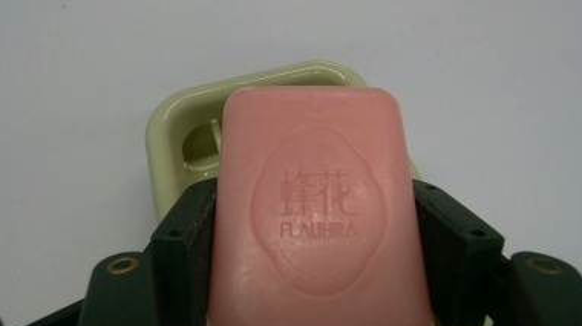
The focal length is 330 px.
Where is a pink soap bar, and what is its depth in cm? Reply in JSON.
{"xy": [320, 300], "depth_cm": 7.2}
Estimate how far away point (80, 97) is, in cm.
16.1
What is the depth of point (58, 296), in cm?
12.1
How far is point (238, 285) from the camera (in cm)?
7.4
